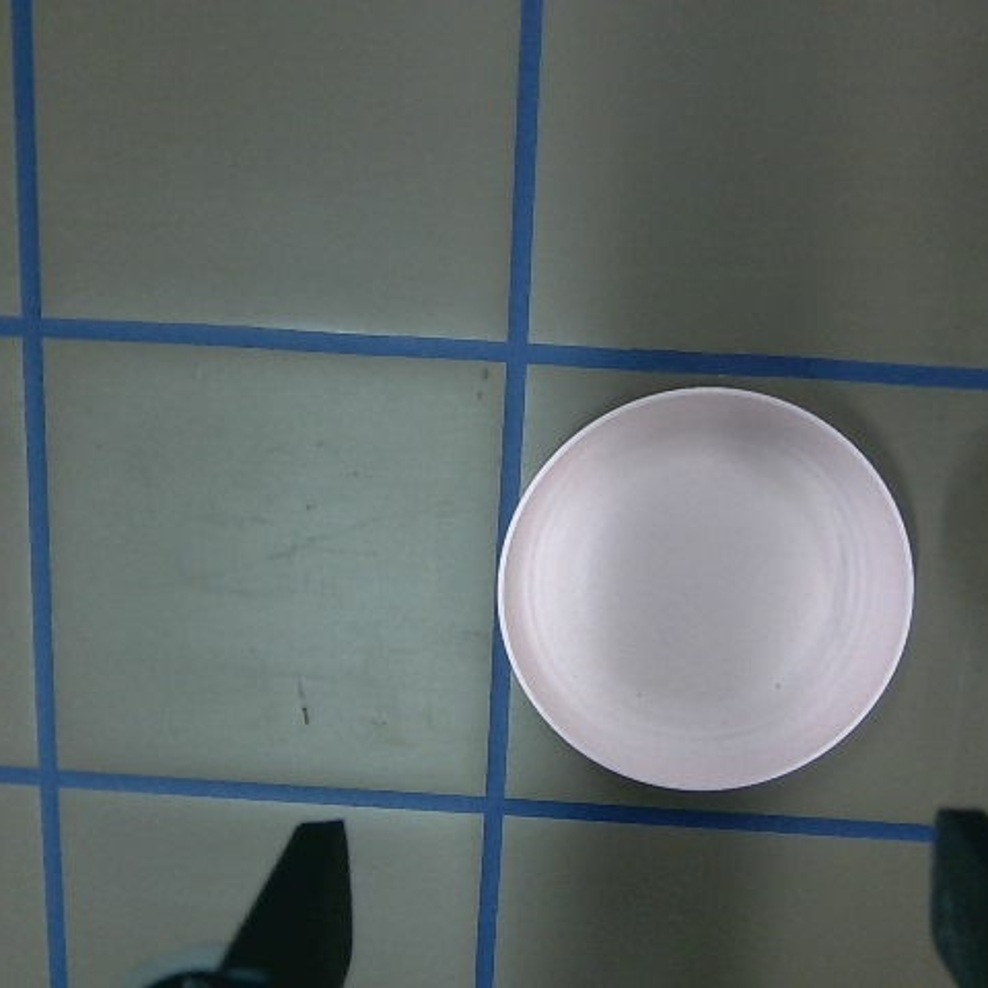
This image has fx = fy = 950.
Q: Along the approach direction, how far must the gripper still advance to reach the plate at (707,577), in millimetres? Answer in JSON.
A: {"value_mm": 319}
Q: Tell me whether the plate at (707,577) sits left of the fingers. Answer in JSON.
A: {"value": false}
